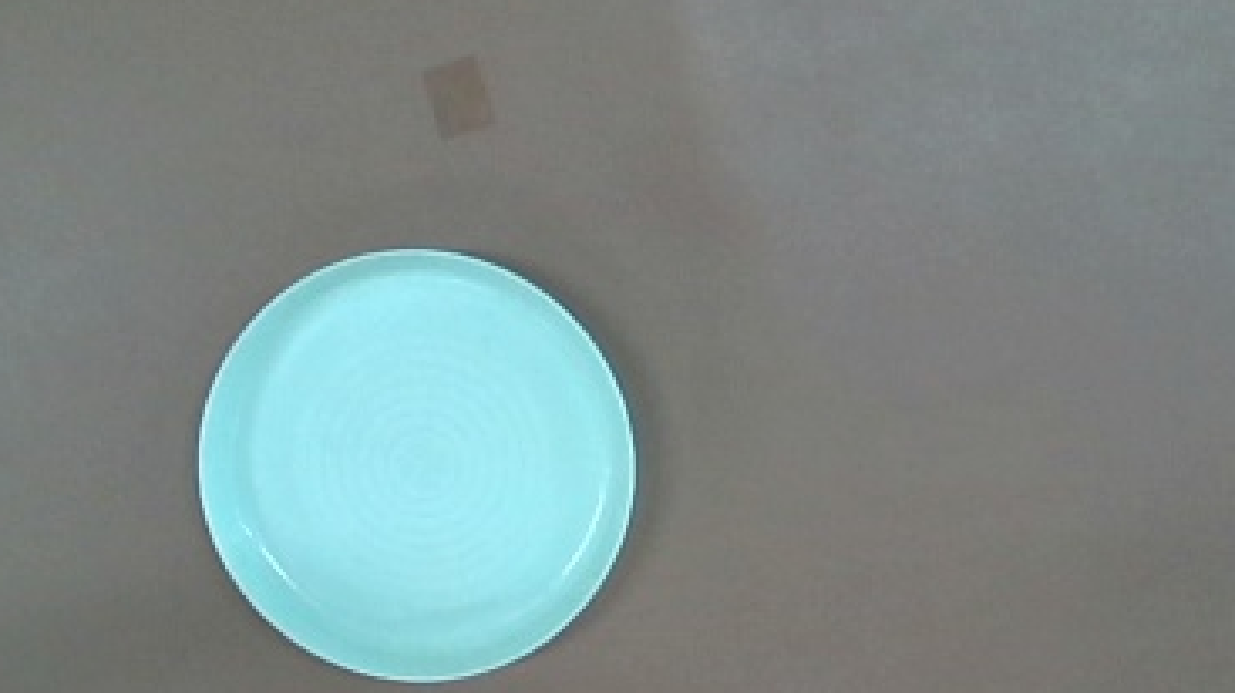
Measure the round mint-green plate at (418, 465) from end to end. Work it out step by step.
True span ≈ 18.6 cm
Endpoints: (264, 311), (571, 618)
Span in pixels = sqrt((571 - 264)^2 + (618 - 311)^2) = 434 px
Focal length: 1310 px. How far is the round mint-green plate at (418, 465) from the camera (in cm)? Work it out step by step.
Distance = focal length * true span / span in pixels = 1310 * 18.6 / 434 = 56.1 cm
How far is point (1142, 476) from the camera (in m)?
0.568
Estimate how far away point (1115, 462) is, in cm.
56.7
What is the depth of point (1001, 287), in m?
0.557
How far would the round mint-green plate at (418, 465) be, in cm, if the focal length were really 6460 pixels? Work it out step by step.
Distance = focal length * true span / span in pixels = 6460 * 18.6 / 434 = 276.9 cm
